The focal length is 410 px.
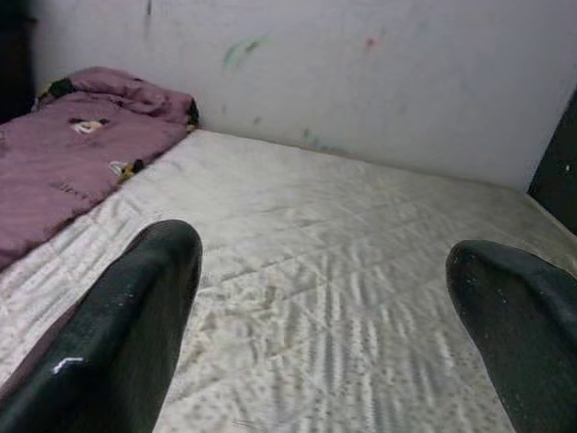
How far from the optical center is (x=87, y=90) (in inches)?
55.93

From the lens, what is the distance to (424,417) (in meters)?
0.564

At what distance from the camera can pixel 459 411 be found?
0.582 metres

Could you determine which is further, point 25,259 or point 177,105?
point 177,105

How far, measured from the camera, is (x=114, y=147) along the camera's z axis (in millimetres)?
1145

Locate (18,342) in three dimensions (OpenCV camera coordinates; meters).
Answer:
(-0.373, 0.174, 0.573)

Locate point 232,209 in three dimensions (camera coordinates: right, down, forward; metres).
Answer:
(-0.138, -0.017, 1.006)

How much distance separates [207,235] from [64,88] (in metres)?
0.923

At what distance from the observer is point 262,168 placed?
4.202 ft

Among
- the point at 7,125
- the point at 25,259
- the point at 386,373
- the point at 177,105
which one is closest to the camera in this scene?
the point at 386,373

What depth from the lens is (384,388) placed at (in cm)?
59.7

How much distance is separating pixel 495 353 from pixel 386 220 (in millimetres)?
1048

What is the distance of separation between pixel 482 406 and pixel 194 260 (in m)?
0.651

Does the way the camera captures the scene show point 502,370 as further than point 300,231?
No

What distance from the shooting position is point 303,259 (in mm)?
863

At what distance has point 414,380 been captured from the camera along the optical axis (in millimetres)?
621

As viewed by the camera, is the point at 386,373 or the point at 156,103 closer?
the point at 386,373

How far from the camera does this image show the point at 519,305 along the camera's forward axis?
0.243 feet

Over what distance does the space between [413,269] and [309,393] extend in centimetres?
43.8

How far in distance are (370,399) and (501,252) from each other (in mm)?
553

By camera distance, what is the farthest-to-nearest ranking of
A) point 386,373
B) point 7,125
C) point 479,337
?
point 7,125
point 386,373
point 479,337

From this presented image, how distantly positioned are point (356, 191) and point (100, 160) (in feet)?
2.353

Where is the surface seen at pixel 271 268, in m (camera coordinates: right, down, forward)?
(-0.034, 0.104, 0.815)
